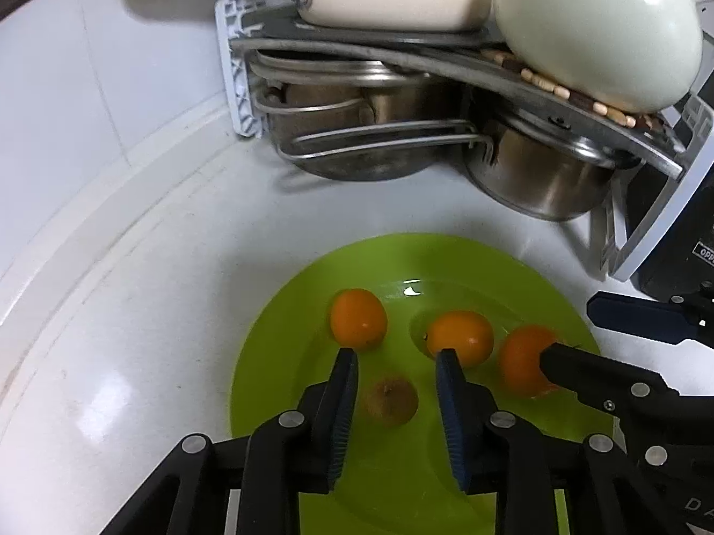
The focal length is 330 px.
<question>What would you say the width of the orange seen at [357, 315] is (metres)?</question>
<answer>It's about 0.031m across.</answer>
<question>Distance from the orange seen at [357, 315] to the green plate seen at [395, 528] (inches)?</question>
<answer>My estimate is 4.6in.</answer>
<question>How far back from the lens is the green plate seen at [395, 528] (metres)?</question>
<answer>0.128m.</answer>
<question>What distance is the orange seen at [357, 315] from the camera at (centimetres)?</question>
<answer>Maybe 17.6cm.</answer>
